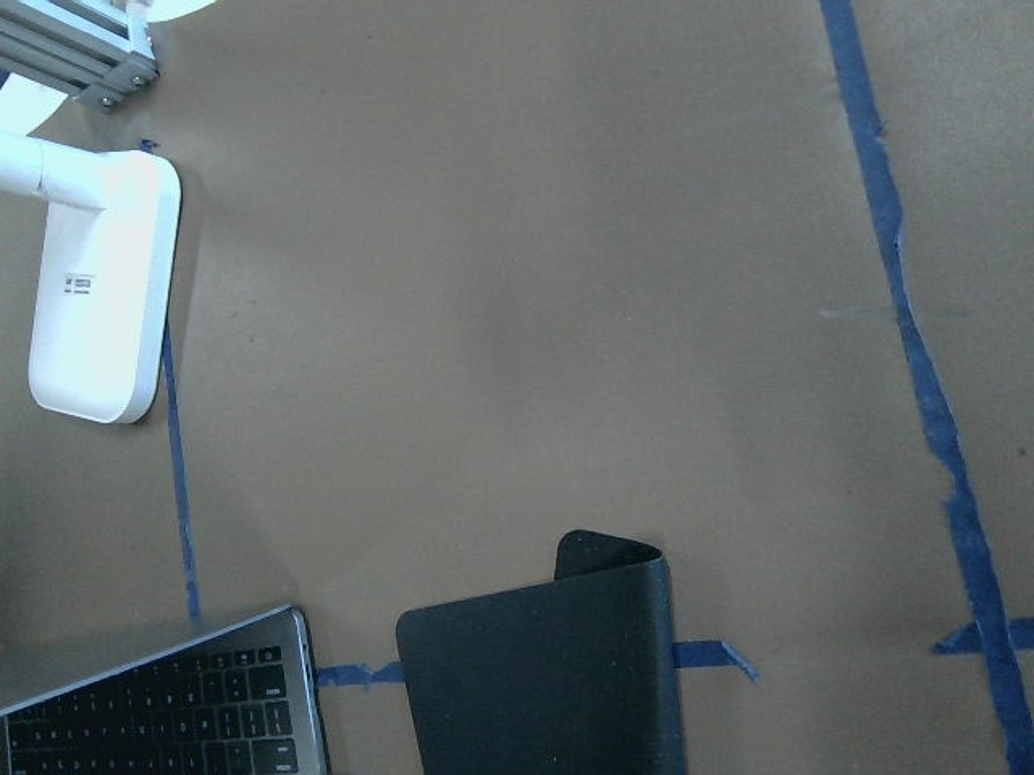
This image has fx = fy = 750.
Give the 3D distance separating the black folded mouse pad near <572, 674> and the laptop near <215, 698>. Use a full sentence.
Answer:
A straight line from the black folded mouse pad near <572, 674> to the laptop near <215, 698> would be 218 mm long.
